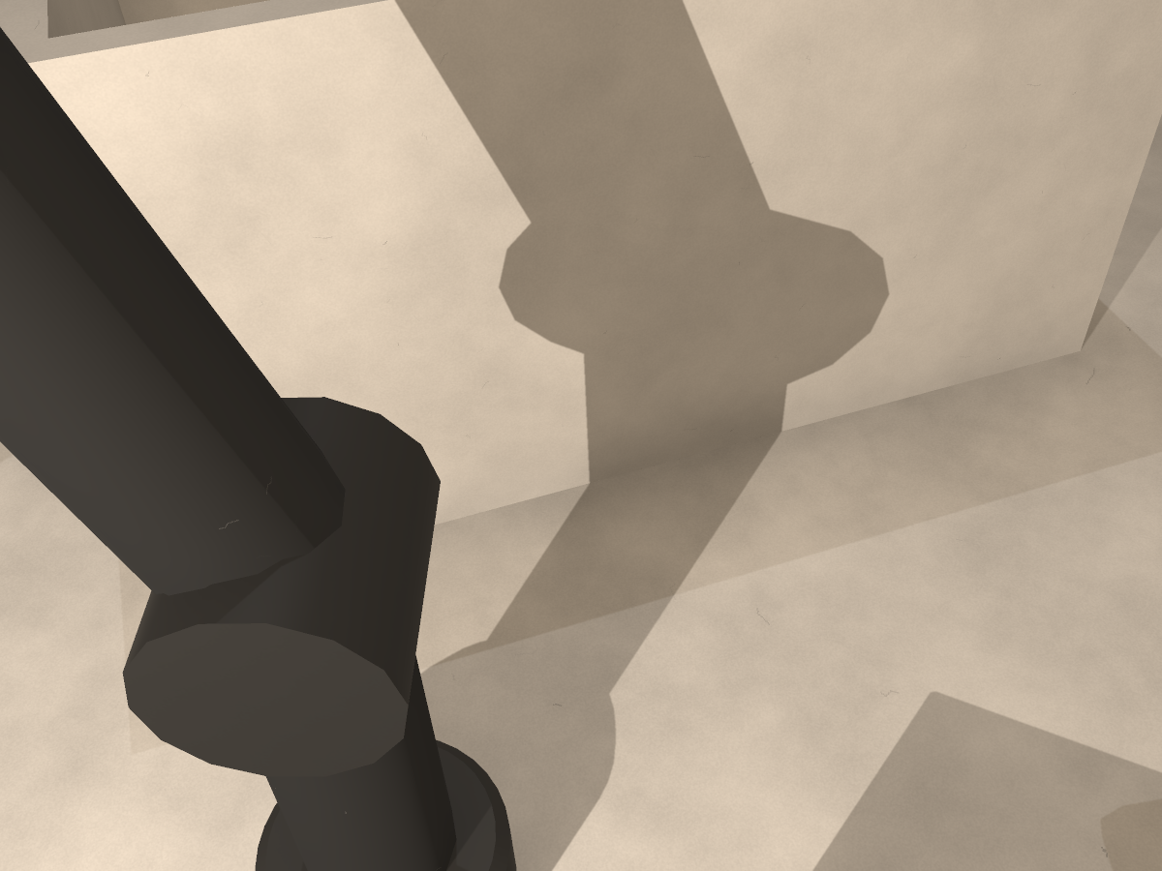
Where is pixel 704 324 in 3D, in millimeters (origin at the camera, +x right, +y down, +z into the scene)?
(48, -43, 457)

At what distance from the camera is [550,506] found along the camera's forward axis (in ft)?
1.603

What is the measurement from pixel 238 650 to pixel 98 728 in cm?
23.0

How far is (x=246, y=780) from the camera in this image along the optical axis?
40.4cm

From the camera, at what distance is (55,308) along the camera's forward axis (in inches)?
7.38

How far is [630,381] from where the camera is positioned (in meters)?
0.465

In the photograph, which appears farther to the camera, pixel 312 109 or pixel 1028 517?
pixel 1028 517

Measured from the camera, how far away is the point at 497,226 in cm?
39.5

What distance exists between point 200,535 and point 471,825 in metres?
0.168

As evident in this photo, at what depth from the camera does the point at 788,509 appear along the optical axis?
483mm

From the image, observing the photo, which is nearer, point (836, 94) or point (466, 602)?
point (836, 94)

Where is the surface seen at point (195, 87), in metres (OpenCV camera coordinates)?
(-0.109, -0.098, 0.331)

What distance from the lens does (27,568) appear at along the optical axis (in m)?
0.475

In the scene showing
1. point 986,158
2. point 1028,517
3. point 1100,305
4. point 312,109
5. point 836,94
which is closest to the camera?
point 312,109

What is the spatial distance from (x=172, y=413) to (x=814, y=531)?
0.318m

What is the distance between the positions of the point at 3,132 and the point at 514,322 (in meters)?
0.257

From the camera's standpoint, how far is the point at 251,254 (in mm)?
372

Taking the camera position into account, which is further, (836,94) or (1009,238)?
(1009,238)

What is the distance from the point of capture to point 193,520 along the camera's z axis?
0.218 m

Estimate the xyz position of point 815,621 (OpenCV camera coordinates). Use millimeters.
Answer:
(88, 70, 442)

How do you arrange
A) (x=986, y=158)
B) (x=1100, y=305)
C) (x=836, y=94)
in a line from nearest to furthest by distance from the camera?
(x=836, y=94) → (x=986, y=158) → (x=1100, y=305)

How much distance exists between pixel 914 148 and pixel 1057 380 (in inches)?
6.27

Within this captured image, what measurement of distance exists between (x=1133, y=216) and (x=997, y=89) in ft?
0.790
